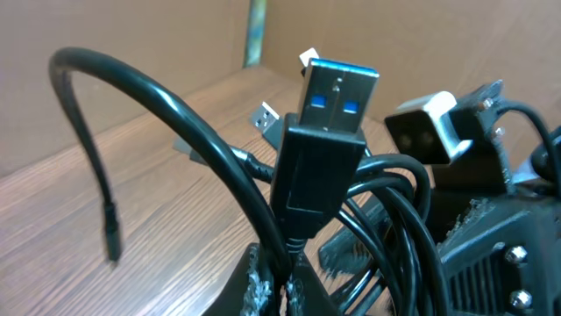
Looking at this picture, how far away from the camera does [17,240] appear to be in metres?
0.44

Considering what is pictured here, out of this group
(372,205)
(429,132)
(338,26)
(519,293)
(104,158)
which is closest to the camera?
(519,293)

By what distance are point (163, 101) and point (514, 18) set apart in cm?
76.7

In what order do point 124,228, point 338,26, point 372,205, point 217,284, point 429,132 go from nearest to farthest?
point 429,132, point 372,205, point 217,284, point 124,228, point 338,26

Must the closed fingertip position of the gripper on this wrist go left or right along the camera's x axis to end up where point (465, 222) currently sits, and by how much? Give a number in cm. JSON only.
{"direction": "right", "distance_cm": 9.5}

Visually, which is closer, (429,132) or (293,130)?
(293,130)

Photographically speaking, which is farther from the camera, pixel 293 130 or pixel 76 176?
pixel 76 176

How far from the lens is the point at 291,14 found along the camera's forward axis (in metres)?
0.84

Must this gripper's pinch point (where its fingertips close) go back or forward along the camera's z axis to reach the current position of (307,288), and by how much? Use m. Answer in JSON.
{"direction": "back", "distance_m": 0.029}

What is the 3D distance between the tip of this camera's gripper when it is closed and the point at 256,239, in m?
0.43

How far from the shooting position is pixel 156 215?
509mm

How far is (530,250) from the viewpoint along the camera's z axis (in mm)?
132

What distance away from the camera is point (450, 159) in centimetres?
17.5

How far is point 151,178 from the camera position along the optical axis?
22.31 inches

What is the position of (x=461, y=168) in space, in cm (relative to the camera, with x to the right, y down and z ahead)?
(12.1, 0.7, 19.1)

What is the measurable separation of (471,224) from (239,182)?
0.13 metres

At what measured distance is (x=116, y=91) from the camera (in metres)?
0.62

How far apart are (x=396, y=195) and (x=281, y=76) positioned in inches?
35.52

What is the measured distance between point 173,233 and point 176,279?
81 millimetres

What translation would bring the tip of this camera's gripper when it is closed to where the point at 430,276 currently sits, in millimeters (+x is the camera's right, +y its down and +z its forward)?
(64, 16, 24)

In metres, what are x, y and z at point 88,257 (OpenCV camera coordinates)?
(-0.298, 0.153, 0.437)

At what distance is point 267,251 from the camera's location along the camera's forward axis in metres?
0.08

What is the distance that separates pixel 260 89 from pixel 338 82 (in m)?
0.83

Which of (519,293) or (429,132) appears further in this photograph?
(429,132)

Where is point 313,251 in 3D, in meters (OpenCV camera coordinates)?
(0.057, 0.166, 0.509)

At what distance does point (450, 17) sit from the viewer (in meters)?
0.63

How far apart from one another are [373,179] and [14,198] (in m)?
0.63
